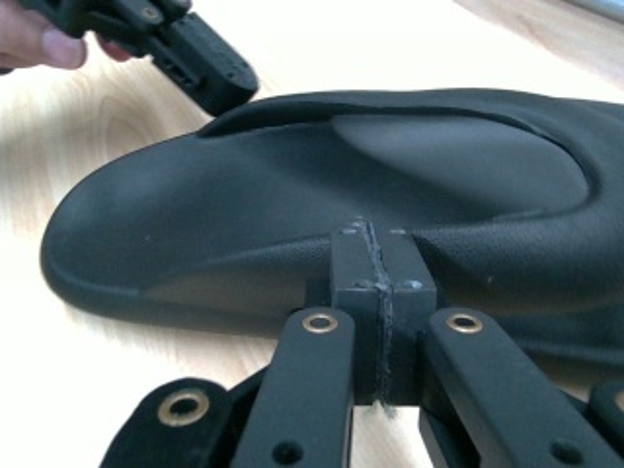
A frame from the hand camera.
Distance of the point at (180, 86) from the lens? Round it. 7 inches.
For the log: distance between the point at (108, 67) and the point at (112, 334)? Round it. 9 inches.
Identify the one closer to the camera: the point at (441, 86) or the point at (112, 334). The point at (112, 334).
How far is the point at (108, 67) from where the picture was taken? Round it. 12 inches.
